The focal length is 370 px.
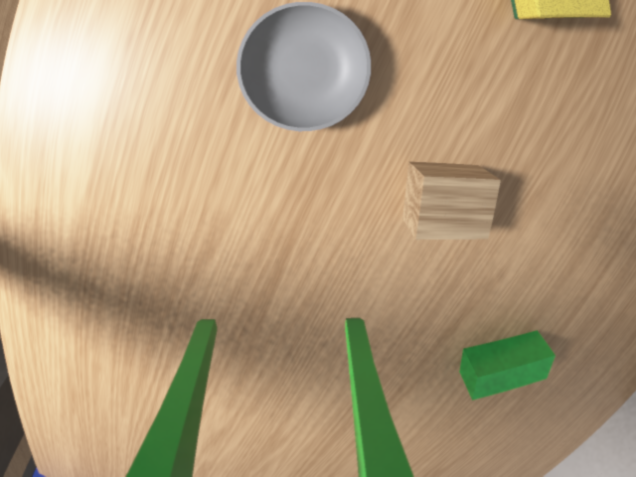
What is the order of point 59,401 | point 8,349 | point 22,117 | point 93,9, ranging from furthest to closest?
point 59,401 → point 8,349 → point 22,117 → point 93,9

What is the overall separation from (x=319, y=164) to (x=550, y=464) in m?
0.875

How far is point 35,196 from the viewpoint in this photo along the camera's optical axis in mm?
310

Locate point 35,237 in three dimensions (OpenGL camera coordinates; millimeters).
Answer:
(-310, 2, -330)

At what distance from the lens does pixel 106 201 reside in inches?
12.57

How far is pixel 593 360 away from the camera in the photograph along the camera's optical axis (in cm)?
47.9

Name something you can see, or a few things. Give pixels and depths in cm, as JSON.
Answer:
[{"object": "block", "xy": [449, 201], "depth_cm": 29.2}, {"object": "bowl", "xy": [303, 67], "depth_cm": 27.6}]

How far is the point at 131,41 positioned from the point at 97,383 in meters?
0.434

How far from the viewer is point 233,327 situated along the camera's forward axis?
1.289 feet

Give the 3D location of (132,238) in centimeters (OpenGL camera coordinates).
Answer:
(-18.3, 0.0, -33.9)

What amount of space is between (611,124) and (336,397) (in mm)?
467

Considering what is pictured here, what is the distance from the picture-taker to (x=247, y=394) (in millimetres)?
444

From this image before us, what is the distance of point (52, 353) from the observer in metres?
0.407

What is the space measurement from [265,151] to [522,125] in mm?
240

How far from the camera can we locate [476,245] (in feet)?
1.193

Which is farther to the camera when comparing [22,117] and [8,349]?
[8,349]

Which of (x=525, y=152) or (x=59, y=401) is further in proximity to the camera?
(x=59, y=401)

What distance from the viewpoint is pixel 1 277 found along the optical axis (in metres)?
0.350
